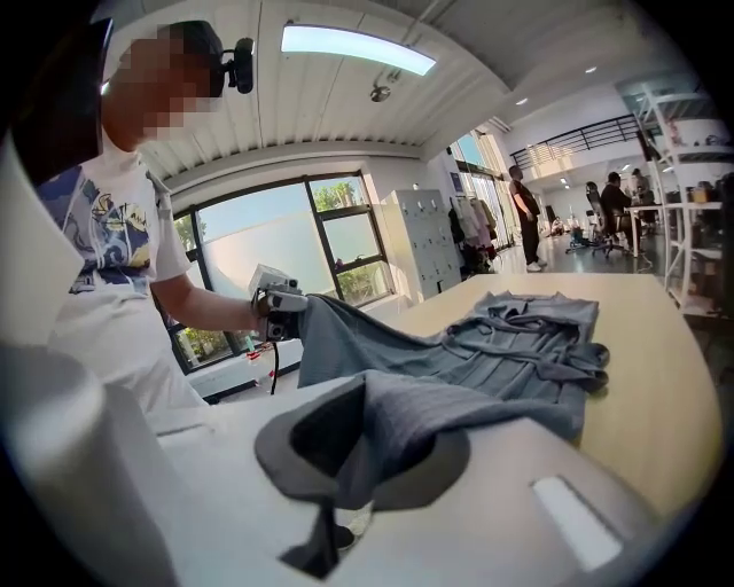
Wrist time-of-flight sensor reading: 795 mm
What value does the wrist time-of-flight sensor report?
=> 795 mm
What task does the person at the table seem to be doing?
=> Folding or spreading out a garment
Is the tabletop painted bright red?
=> No, the tabletop is a light wood colour.
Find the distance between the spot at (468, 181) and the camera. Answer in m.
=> 3.73 m
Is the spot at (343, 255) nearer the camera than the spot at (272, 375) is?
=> no
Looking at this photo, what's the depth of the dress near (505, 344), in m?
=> 0.34 m
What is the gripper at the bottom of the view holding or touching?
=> Grey-blue fabric
